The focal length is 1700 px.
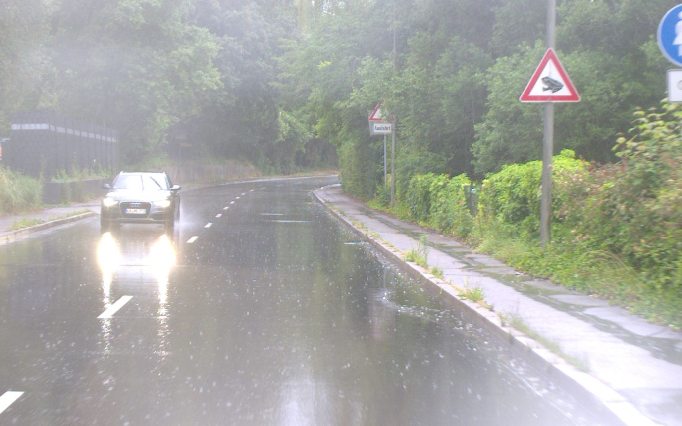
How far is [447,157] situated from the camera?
1881 inches

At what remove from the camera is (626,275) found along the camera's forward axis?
1902 centimetres

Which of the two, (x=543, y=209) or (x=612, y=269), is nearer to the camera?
(x=612, y=269)

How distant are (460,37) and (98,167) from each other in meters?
27.2

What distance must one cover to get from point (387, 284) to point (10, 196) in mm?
13655

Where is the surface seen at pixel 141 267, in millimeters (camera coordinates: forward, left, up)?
(43420, 5117, -1403)

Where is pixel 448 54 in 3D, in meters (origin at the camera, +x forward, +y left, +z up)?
(47.21, -3.00, 4.39)

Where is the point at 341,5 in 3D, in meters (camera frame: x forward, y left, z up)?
(71.41, -0.03, 8.68)

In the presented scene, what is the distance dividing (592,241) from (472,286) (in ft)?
6.11

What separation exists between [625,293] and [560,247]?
14.1 ft

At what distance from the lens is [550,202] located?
25.5m

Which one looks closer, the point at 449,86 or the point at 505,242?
the point at 505,242

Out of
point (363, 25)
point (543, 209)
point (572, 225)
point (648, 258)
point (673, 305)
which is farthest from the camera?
point (363, 25)

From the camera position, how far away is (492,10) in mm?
46678

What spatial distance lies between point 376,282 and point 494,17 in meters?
15.4

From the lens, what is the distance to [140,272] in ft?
142

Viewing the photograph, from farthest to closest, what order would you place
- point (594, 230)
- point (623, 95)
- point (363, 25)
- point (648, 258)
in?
point (363, 25)
point (623, 95)
point (594, 230)
point (648, 258)

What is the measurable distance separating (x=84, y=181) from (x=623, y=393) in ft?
164

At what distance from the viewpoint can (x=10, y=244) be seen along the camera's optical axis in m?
33.0

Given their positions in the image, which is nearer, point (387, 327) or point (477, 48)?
point (477, 48)

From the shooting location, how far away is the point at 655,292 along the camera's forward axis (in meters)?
17.6

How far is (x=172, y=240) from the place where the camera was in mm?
43445

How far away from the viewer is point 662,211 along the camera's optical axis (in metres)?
18.1
